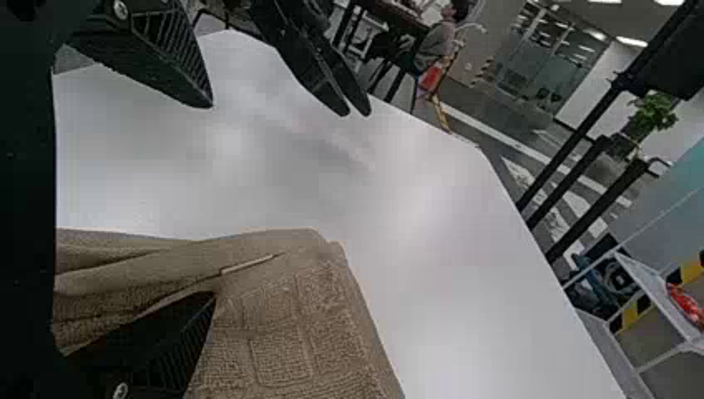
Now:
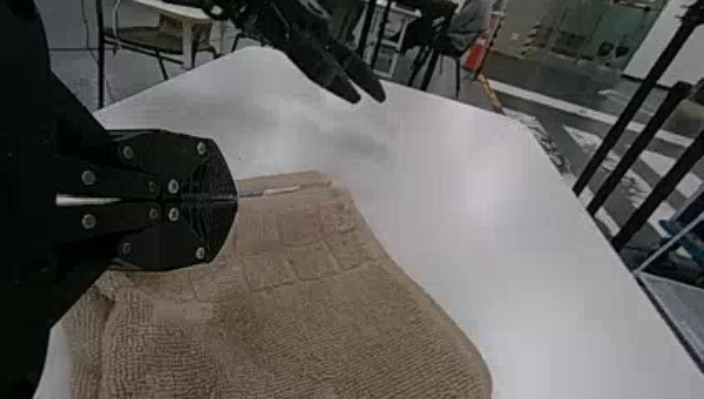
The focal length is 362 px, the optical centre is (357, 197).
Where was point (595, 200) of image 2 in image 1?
hidden
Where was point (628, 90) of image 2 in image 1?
[558, 134]
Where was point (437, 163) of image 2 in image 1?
[408, 184]
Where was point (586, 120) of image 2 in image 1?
[521, 155]
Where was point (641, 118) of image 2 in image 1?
[569, 163]
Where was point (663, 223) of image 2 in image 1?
[574, 256]
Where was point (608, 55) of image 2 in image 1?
[544, 99]
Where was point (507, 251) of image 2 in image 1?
[471, 280]
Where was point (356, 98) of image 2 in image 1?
[344, 111]
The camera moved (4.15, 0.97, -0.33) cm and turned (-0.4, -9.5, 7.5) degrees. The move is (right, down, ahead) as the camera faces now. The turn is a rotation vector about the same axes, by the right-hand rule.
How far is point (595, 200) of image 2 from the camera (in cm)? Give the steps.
Match in image 1: hidden, so can't triangulate
Depth ≈ 205.7 cm
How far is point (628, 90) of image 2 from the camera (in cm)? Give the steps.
Match in image 1: (558, 134)
Lens distortion: small
With the camera's turn undone = (558, 134) rotated by (0.4, 9.5, -7.5) degrees = (634, 91)
Shift in x = 634 - 628 = 6 px, too small to triangulate
Depth ≈ 638.3 cm
